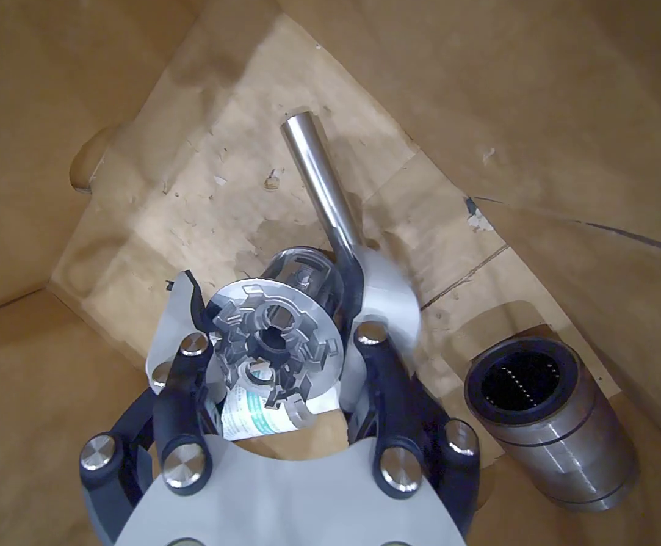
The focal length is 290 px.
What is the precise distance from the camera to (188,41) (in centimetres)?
12.0

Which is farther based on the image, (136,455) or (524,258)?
(524,258)

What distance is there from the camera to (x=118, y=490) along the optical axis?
5.7cm

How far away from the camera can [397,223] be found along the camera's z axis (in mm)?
145

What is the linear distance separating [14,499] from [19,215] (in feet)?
0.42

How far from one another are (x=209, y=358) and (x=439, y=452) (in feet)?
0.21

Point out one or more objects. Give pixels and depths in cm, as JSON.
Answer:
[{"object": "polished steel rod", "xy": [316, 178], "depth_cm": 12.3}, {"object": "hollow steel bearing sleeve", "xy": [541, 422], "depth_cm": 12.1}, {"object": "white-and-green label", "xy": [249, 420], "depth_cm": 15.5}, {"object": "flanged metal hub", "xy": [271, 336], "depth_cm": 11.1}]

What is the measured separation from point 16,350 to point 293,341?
0.17 metres

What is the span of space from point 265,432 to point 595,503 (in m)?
0.17

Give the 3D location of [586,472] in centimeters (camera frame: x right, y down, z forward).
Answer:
(11.2, 8.7, 12.6)

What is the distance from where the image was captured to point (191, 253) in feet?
0.52

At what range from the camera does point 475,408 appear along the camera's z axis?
144 millimetres

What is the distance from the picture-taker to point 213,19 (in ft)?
0.38

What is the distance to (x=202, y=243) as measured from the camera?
15.4 cm

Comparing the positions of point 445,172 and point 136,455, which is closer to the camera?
point 136,455

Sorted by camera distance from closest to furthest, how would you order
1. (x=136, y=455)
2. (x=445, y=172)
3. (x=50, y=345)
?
(x=136, y=455)
(x=445, y=172)
(x=50, y=345)

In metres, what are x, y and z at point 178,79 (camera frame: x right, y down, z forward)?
(-0.071, -0.089, 0.126)

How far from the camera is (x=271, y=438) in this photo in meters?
0.20
